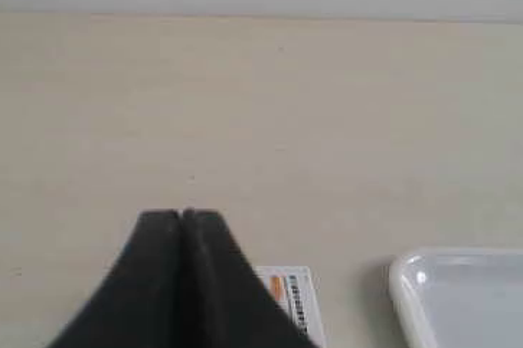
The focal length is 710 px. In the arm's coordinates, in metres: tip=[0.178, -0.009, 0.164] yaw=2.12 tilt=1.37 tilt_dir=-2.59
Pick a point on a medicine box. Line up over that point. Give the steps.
Medicine box: at (297, 298)
Going straight down, the gripper lands: below the image
Offset right in the image ≈ 0.064 m
Offset up in the image ≈ 0.173 m
Image right, in the arm's axes = (cos(yaw), sin(yaw)) = (cos(2.12), sin(2.12)) = (-0.522, 0.853)
Image up, in the arm's axes = (-sin(yaw), cos(yaw)) = (-0.853, -0.522)
Move = offset right × image right + offset up × image up = 0.064 × (-0.522, 0.853) + 0.173 × (-0.853, -0.522) = (-0.181, -0.036) m
New position = tip + move = (0.178, -0.009) + (-0.181, -0.036) = (-0.003, -0.045) m
Distance to move = √((-0.181)² + (-0.036)²) = 0.185 m
Already lined up (within 0.02 m)? 0.185 ≥ 0.02, so no
